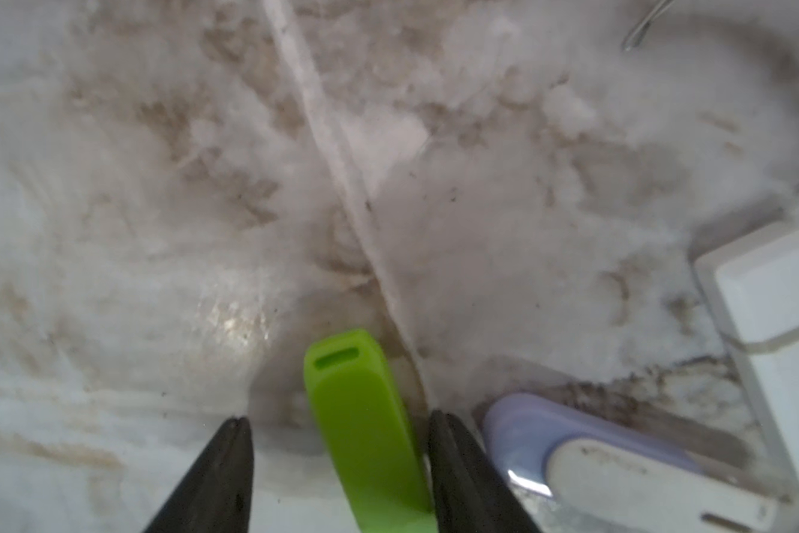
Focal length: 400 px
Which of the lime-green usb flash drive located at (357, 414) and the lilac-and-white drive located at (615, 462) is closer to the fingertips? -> the lime-green usb flash drive
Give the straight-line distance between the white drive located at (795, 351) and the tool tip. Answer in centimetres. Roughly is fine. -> 9 centimeters
